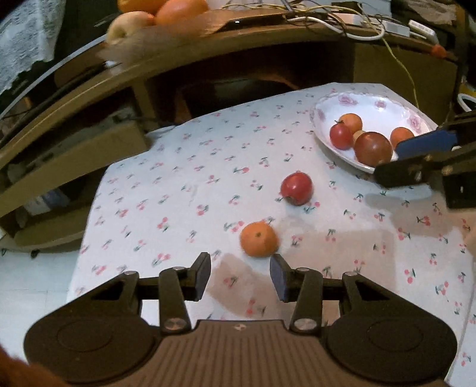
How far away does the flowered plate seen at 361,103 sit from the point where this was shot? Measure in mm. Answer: The flowered plate seen at 361,103 sits about 269 millimeters away.
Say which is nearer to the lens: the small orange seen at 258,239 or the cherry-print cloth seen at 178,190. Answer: Looks like the small orange.
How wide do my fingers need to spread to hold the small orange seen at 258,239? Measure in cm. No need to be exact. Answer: Just about 3 centimeters.
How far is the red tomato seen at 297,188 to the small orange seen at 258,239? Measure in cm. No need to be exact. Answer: approx 6 centimeters
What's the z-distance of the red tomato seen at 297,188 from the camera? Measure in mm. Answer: The camera is 197 millimeters from the red tomato seen at 297,188.
